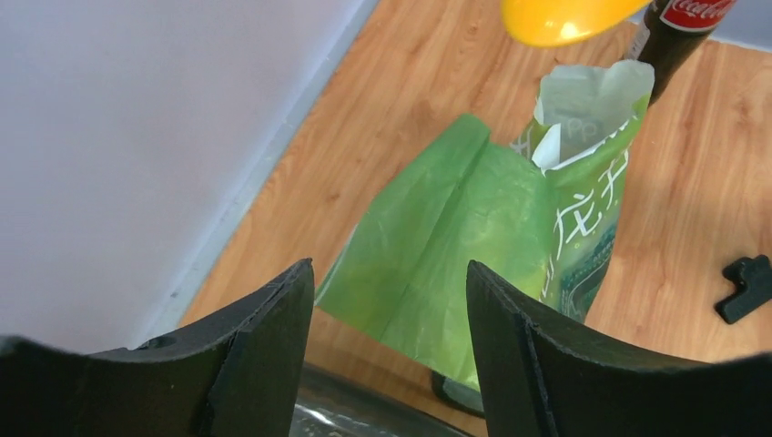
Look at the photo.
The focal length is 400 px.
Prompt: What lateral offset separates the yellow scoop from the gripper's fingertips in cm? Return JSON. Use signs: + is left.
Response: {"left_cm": -5.1}

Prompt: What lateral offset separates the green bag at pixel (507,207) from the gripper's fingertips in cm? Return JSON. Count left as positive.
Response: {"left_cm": -6.2}

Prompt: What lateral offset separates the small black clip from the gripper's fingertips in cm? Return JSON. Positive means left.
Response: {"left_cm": -35.2}

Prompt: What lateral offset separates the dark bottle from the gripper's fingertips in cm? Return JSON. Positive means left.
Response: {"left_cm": -27.1}

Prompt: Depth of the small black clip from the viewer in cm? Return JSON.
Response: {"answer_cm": 38.3}

